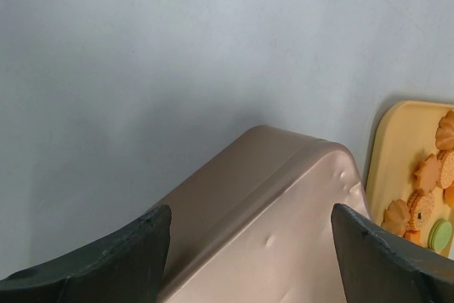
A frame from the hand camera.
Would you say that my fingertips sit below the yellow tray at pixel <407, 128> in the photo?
yes
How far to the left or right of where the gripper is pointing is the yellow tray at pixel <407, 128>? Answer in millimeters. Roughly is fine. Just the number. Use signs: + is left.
-152
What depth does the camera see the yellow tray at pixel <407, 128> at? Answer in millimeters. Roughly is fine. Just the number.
324
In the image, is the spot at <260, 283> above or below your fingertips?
below
